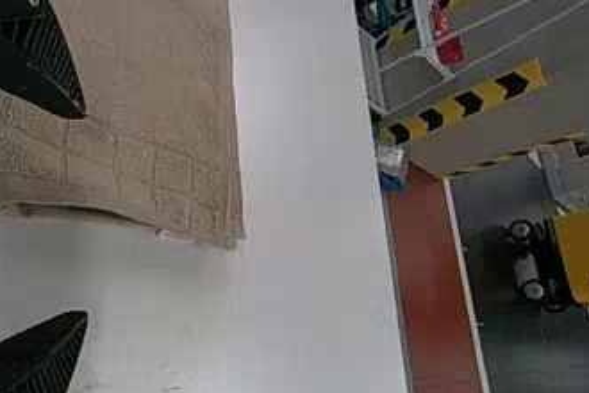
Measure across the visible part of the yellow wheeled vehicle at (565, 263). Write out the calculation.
Actual size ≈ 69.6 cm
Edge pixels: (559, 217), (571, 302)
Apparent size = √((571 - 559)² + (302 - 217)²) = 86 px
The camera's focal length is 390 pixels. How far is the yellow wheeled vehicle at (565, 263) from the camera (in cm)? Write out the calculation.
Depth = focal length × actual size / apparent size = 390 × 69.6 / 86 = 315.6 cm
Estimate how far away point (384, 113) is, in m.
2.227
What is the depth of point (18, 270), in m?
0.194
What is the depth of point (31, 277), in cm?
19.7
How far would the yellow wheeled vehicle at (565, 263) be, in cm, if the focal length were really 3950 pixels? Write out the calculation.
Depth = focal length × actual size / apparent size = 3950 × 69.6 / 86 = 3196.7 cm
